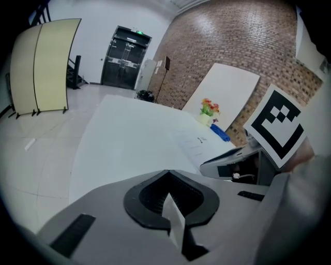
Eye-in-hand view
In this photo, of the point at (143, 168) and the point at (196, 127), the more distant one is the point at (196, 127).
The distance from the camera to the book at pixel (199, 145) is 276 mm.
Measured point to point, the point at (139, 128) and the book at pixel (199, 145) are 217 mm apart.
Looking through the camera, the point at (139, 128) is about 223 mm away.
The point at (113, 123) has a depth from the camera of 192 mm.
